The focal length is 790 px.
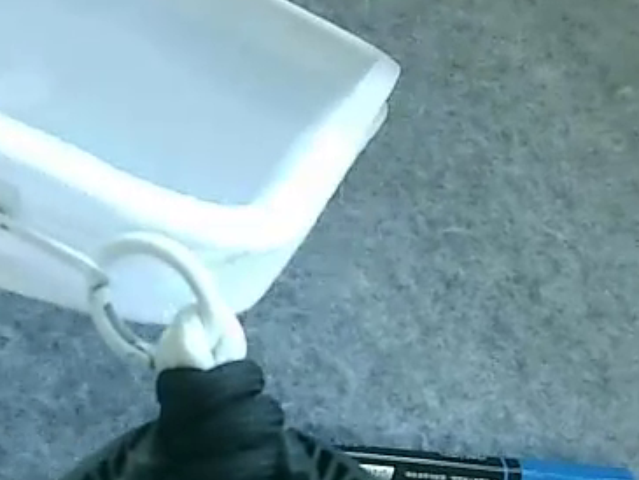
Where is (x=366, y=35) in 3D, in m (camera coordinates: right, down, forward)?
(0.019, -0.085, 0.339)

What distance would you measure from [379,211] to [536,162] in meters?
0.07

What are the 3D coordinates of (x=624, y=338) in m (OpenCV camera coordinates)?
(0.111, 0.037, 0.296)

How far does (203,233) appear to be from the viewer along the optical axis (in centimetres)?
14.7

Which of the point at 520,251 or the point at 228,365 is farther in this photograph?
the point at 520,251

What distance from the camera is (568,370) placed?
28.3 cm

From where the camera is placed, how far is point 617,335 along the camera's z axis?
0.972 feet

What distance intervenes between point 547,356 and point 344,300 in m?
0.08

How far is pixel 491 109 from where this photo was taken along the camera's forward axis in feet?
1.10

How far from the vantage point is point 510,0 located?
1.220 ft

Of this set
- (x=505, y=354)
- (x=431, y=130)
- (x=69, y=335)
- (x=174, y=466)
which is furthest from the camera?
(x=431, y=130)

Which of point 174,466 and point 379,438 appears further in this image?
point 379,438

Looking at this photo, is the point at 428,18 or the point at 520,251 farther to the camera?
the point at 428,18

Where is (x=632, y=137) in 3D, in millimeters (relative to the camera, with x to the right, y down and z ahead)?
(132, -43, 348)

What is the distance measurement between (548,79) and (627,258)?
87 millimetres

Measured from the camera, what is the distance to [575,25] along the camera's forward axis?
375 millimetres

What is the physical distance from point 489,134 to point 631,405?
0.12m

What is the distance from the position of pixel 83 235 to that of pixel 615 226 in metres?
0.24

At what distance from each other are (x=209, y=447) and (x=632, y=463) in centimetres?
20.5

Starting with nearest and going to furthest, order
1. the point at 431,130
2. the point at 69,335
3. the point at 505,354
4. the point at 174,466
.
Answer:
the point at 174,466
the point at 69,335
the point at 505,354
the point at 431,130

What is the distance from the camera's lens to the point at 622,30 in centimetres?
38.1

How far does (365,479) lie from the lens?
4.38 inches

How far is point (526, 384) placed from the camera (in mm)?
276
